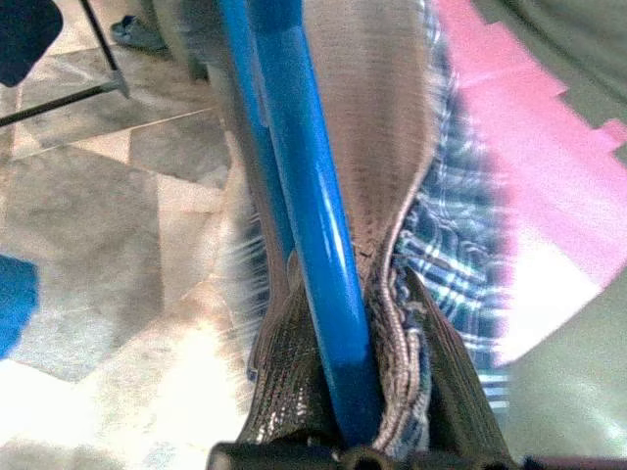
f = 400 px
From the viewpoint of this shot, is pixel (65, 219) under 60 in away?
yes
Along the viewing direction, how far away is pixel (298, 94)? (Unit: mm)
61 mm
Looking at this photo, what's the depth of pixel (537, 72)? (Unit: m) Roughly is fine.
0.62 m
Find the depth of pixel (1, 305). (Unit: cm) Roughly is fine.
74 cm
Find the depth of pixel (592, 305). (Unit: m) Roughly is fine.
0.43 m
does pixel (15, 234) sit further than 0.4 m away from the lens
yes
